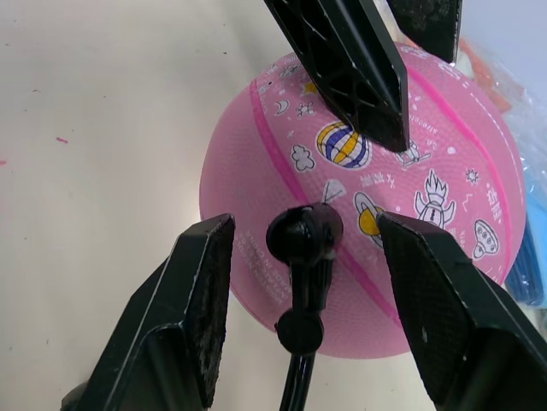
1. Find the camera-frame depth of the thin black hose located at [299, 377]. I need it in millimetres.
~102 millimetres
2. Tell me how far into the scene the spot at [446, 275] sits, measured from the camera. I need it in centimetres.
~6.5 centimetres
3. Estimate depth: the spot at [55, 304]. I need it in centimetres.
~17.4 centimetres
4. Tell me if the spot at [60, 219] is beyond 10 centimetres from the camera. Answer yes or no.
Yes
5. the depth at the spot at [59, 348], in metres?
~0.168 metres
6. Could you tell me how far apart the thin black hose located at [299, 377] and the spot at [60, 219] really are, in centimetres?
~16.4 centimetres
